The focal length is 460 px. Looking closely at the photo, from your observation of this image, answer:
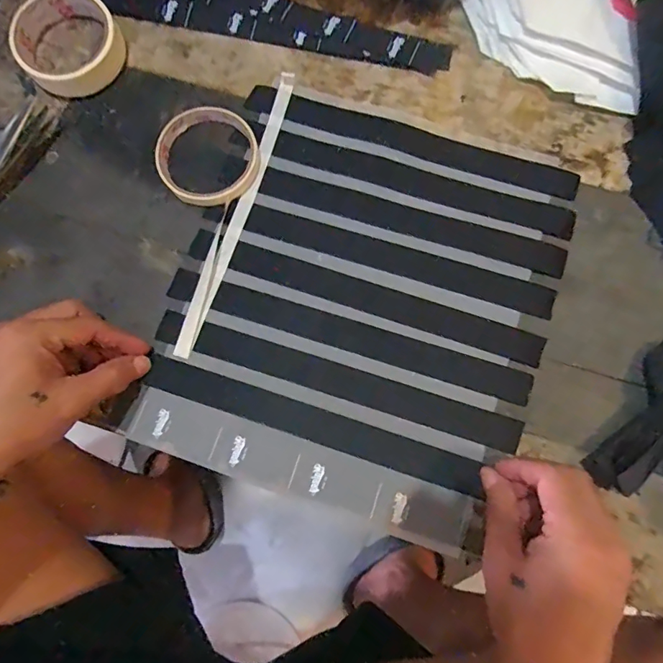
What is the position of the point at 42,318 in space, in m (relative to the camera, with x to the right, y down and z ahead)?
(-0.192, -0.008, 0.303)

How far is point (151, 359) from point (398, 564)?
1.422 ft

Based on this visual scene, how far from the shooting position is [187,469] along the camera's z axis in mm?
658

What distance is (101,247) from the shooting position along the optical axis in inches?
14.80

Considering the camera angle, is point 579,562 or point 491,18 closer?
point 579,562

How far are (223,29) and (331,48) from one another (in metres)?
0.103

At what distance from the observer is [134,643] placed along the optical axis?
38.2 cm

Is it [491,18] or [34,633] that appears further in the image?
[491,18]

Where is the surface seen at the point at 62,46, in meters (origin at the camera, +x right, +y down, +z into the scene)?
(-0.249, -0.264, 0.422)

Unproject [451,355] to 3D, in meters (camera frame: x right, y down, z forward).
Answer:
(0.095, 0.019, 0.358)

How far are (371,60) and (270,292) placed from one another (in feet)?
0.769

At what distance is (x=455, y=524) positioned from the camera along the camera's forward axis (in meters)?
0.325

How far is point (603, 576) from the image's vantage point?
0.807 ft

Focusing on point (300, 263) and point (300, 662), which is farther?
point (300, 662)

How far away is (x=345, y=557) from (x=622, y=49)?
26.77 inches

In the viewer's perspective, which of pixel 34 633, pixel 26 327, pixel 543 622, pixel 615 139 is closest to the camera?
pixel 543 622

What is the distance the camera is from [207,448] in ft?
1.111

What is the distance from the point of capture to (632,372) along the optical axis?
0.349 m

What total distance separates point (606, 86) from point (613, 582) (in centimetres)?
37.6

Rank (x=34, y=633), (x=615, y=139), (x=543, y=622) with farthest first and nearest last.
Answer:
1. (x=615, y=139)
2. (x=34, y=633)
3. (x=543, y=622)

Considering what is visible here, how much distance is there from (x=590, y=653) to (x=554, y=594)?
3.3cm

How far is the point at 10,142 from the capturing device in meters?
0.385

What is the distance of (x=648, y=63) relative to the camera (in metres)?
0.372
